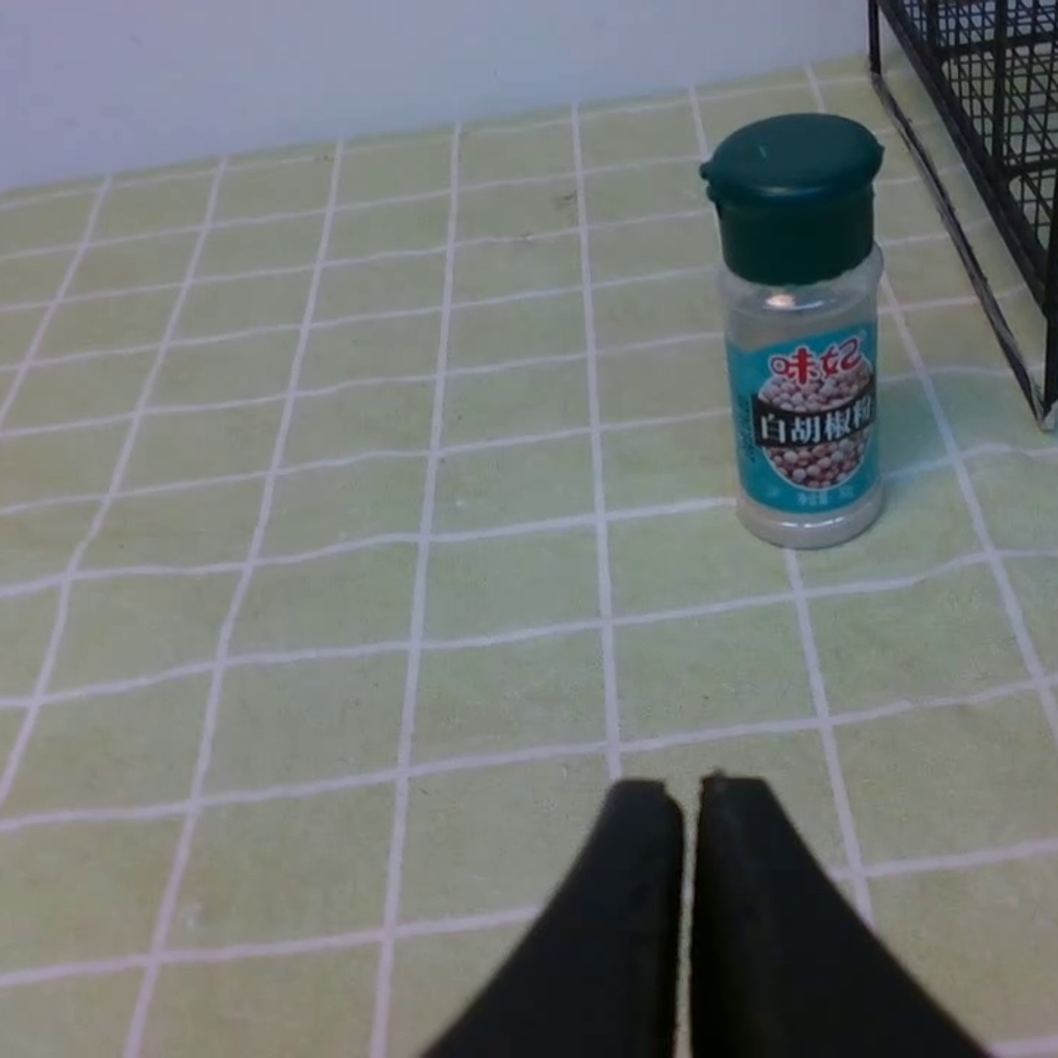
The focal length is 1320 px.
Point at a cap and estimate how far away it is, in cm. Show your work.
Location: (792, 166)
Opposite edges: (779, 116), (823, 279)
Apparent size = √((823 - 779)² + (279 - 116)²) = 169 px
Real size ≈ 3.8 cm
Distance = focal length × real size / apparent size = 1320 × 3.8 / 169 = 29.7 cm
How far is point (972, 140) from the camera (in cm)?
40.4
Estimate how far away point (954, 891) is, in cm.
26.3
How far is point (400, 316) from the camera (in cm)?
44.7
